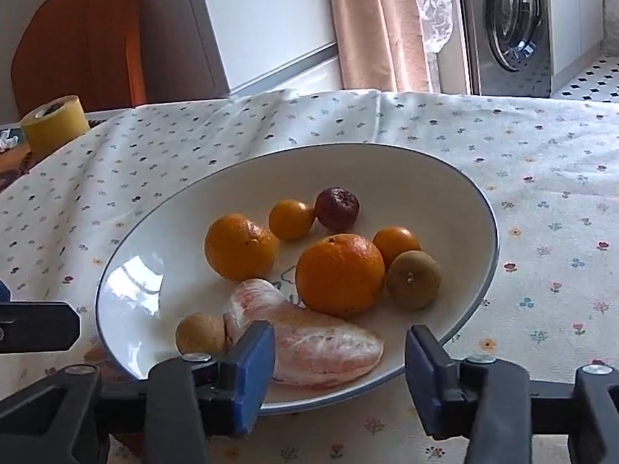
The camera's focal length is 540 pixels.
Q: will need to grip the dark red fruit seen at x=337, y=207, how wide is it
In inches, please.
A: 1 inch.
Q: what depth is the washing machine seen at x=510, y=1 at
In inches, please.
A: 67 inches.
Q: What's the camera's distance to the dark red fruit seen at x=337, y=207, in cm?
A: 31 centimetres.
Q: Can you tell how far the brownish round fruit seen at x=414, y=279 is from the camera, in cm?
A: 25 centimetres.
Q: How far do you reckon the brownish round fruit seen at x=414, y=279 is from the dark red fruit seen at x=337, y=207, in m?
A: 0.08 metres.
